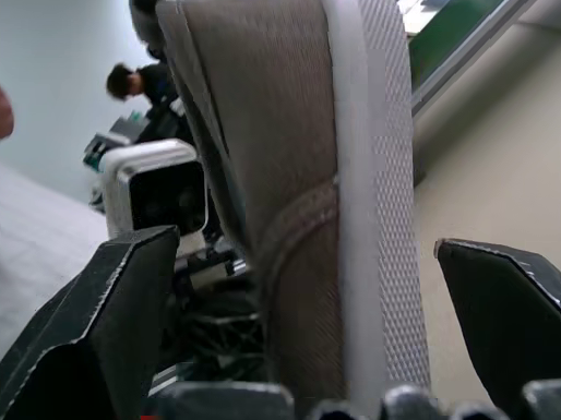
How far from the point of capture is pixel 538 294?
0.226 feet

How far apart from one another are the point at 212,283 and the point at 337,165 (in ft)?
0.34

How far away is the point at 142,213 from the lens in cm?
19.0

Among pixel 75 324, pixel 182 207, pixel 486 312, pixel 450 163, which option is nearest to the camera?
pixel 75 324

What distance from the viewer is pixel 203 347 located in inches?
7.17

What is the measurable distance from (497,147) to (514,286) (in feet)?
1.13

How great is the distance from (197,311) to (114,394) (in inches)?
4.76

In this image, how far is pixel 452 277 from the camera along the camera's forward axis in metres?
0.10

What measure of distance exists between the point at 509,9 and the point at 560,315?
357 millimetres

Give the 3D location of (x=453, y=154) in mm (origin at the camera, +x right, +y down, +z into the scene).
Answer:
(166, -53, 418)

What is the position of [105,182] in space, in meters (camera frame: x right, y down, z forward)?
(-0.078, -0.012, 0.190)

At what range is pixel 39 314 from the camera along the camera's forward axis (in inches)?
2.45

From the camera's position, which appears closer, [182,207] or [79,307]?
[79,307]

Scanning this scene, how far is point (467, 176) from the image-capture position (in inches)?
15.18

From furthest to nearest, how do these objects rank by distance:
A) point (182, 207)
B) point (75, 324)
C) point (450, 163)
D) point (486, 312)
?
point (450, 163)
point (182, 207)
point (486, 312)
point (75, 324)

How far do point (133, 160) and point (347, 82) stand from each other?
0.387ft

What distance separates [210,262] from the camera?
19.2cm

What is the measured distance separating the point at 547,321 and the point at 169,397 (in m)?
0.06

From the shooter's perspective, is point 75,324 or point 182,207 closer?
point 75,324

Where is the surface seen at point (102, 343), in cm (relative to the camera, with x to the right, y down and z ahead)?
(-2.5, 1.9, 6.0)

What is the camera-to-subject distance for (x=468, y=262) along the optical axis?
9.0cm

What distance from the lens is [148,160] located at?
192mm
